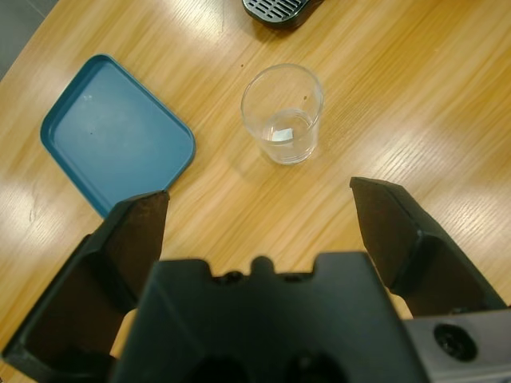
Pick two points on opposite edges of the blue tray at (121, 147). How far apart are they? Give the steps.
True span ≈ 17.4 cm
Edges: (73, 183), (153, 96)
Span in the image = sqrt((153 - 73)^2 + (183 - 96)^2) = 118 px
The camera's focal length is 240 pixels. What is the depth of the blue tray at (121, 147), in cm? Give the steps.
Depth = focal length * true span / span in the image = 240 * 17.4 / 118 = 35.4 cm
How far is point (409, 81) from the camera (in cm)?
26.2
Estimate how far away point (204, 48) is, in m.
0.32
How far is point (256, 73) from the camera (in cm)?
30.3
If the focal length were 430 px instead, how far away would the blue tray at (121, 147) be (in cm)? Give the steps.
Depth = focal length * true span / span in the image = 430 * 17.4 / 118 = 63.4 cm
